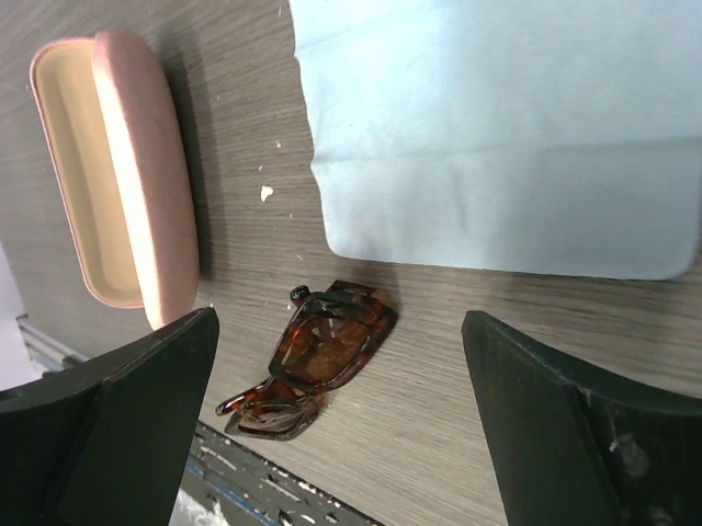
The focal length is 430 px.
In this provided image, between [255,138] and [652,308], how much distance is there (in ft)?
0.59

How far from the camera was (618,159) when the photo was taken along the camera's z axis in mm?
122

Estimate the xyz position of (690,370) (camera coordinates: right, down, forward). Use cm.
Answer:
(10.3, 3.1, 12.7)

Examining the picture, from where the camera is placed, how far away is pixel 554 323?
0.15 meters

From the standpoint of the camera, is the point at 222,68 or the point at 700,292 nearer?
the point at 700,292

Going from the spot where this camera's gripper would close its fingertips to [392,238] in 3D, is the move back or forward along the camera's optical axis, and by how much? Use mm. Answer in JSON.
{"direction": "forward", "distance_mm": 30}

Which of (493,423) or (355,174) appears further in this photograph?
(355,174)

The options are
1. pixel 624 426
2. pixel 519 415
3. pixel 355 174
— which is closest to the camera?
pixel 624 426

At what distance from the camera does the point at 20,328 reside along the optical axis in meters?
0.67

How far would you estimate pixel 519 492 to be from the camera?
0.10 metres

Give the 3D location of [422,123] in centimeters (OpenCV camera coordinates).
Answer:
(2.8, -5.3, 15.6)

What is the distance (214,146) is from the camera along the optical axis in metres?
0.24

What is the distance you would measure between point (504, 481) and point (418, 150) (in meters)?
0.11

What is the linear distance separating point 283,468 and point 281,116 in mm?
234

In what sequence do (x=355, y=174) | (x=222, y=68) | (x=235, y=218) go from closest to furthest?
(x=355, y=174), (x=222, y=68), (x=235, y=218)

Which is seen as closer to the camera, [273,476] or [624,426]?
[624,426]

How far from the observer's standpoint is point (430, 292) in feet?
0.58

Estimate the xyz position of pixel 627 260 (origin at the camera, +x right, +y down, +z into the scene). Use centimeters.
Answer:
(8.5, -0.2, 12.8)

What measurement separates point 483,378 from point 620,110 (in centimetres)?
8.5

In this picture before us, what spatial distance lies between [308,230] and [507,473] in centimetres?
13.7

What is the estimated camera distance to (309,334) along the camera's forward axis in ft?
0.62

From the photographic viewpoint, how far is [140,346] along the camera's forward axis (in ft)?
0.35

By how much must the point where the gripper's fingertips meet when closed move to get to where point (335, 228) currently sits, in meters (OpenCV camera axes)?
(-0.002, -0.036, 0.048)

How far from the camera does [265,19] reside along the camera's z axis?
186 mm

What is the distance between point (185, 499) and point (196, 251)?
0.998 ft

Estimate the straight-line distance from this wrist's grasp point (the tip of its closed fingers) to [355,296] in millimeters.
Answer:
34

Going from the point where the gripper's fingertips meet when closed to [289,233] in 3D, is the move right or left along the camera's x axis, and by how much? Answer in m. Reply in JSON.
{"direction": "left", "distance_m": 0.026}
